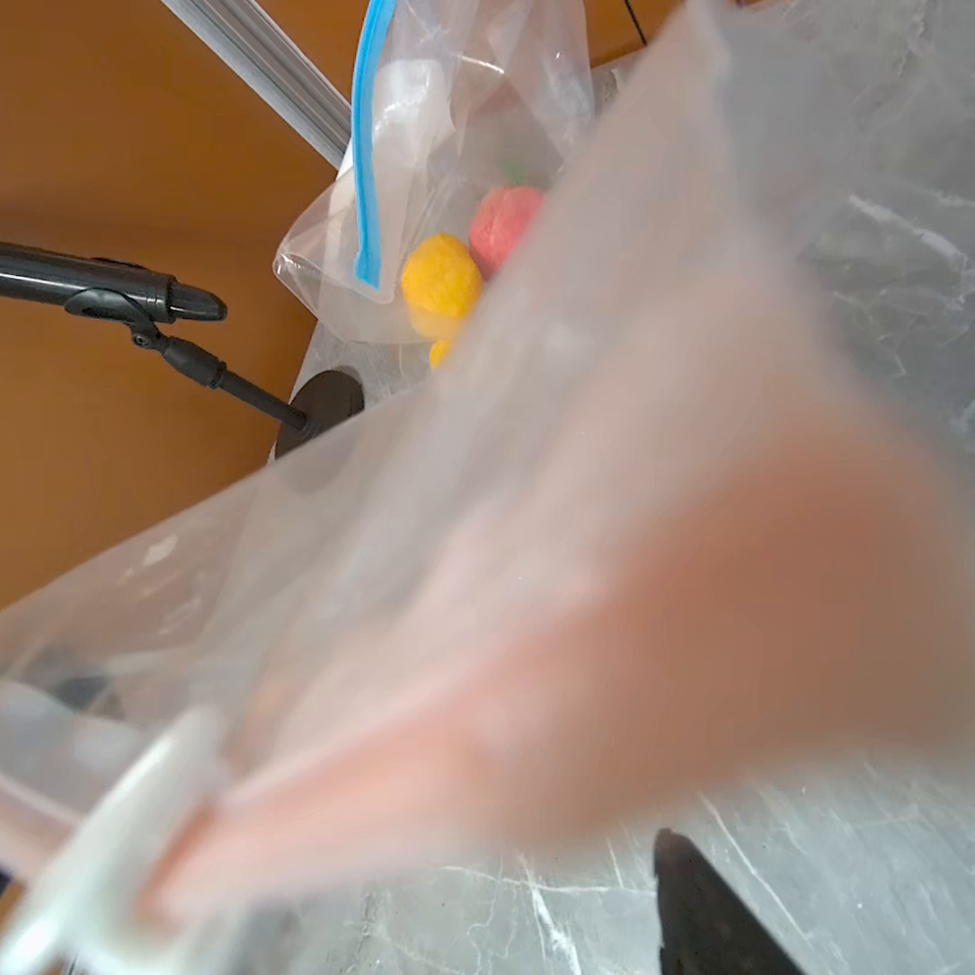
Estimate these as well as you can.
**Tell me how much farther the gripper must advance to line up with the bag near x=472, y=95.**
30 cm

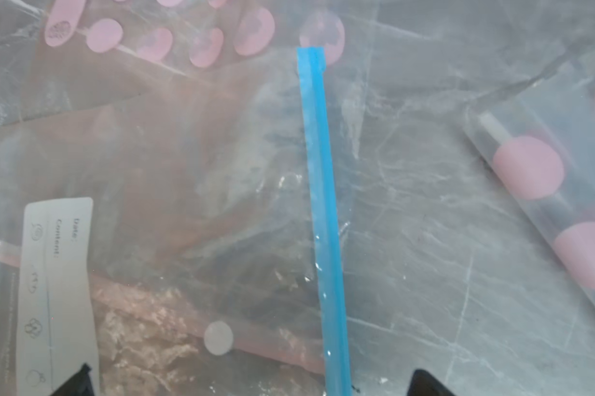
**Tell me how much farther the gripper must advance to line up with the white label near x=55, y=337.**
8 cm

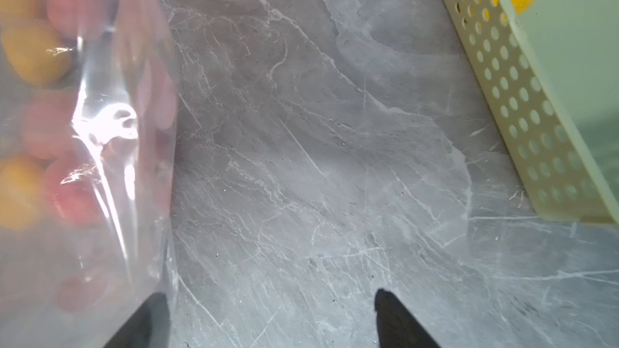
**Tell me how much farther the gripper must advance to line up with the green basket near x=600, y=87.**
16 cm

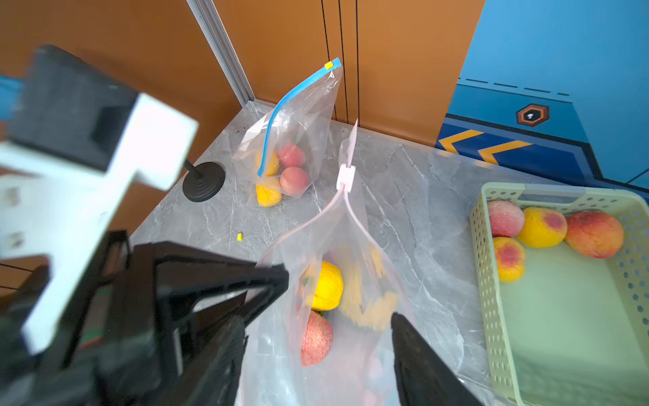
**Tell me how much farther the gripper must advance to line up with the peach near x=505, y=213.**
26 cm

